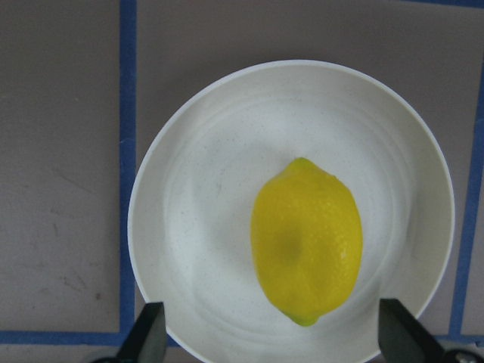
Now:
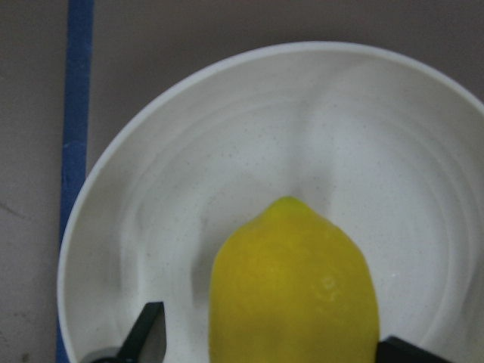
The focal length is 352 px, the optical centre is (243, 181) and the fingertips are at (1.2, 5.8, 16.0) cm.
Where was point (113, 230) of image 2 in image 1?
[158, 195]
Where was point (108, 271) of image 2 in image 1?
[156, 224]
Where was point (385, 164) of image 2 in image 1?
[339, 137]
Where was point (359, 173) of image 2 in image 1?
[322, 145]
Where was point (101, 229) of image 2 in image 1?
[152, 194]
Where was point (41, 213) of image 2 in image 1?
[106, 190]
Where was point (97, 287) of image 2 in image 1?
[149, 235]
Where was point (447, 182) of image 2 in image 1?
[383, 147]
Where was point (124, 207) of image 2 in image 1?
[165, 179]
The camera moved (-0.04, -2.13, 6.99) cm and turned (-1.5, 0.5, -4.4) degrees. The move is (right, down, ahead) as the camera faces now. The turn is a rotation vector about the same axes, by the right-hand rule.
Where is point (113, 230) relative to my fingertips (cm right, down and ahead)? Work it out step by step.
In image 1: (158, 195)
Lens distortion: small
Corrected for the turn = (158, 195) rotated by (1.5, -0.5, 4.4) degrees = (154, 179)
Parallax in y = 179 - 230 = -51 px
Pixels from centre = 179 - 181 = -2 px
Depth = (focal length * move down - pixels from centre * move ahead) / parallax = (352 * (-2.13) - (-2) * 6.99) / (-51) = (-749.76 - (-13.98)) / (-51) = -735.78 / (-51) = 14.4 cm
Right of the camera = (x - centre x) * depth / focal length = (113 - 243) * 14.4 / 352 = -5.3 cm
Down from the camera = (y - centre y) * depth / focal length = (230 - 181) * 14.4 / 352 = 2.0 cm
Offset = (right, down, depth) - fingertips = (-5.3, 2.0, 14.4) - (1.2, 5.8, 16.0) = (-6.5, -3.8, -1.6) cm
If I closed now, would that point be between the fingertips? no
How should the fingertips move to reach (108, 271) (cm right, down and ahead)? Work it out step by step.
In image 1: (156, 224)
Lens distortion: small
Corrected for the turn = (156, 224) rotated by (1.5, -0.5, 4.4) degrees = (150, 208)
Parallax in y = 208 - 271 = -63 px
Pixels from centre = 208 - 181 = 27 px
Depth = (focal length * move down - pixels from centre * move ahead) / parallax = (352 * (-2.13) - 27 * 6.99) / (-63) = (-749.76 - 188.73) / (-63) = -938.49 / (-63) = 14.9 cm
Right of the camera = (x - centre x) * depth / focal length = (108 - 243) * 14.9 / 352 = -5.7 cm
Down from the camera = (y - centre y) * depth / focal length = (271 - 181) * 14.9 / 352 = 3.8 cm
Offset = (right, down, depth) - fingertips = (-5.7, 3.8, 14.9) - (1.2, 5.8, 16.0) = (-6.9, -2.0, -1.1) cm
If I closed now, would that point be between the fingertips? no
